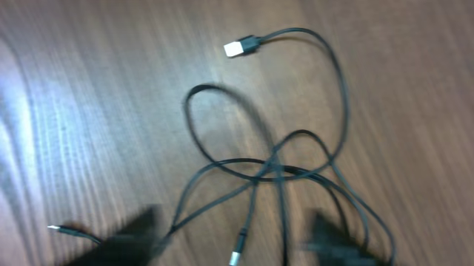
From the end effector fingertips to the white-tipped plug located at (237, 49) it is 18.8cm.
